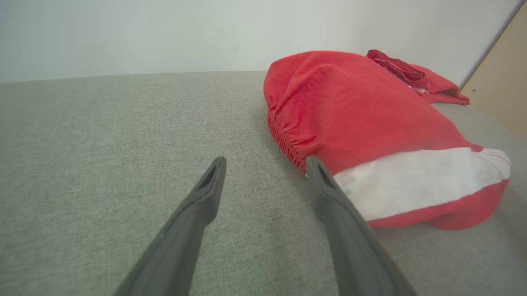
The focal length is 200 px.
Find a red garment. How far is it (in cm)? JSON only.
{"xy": [414, 74], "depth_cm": 35.1}
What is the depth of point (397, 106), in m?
0.153
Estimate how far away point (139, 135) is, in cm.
18.0
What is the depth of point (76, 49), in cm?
36.5
